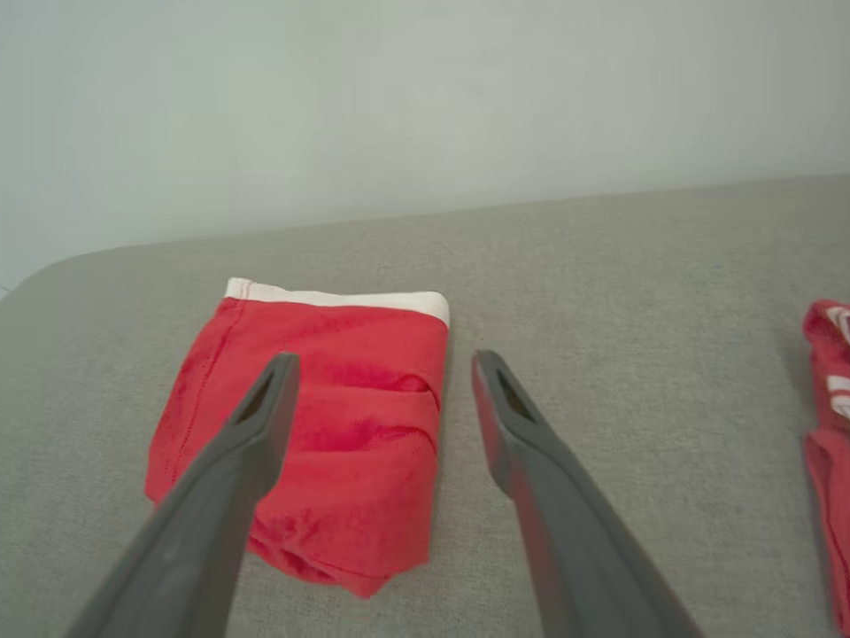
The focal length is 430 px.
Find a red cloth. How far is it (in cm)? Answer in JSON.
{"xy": [341, 521], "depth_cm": 18.7}
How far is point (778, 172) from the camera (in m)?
0.469
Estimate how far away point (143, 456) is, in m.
0.293
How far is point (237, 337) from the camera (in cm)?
27.1
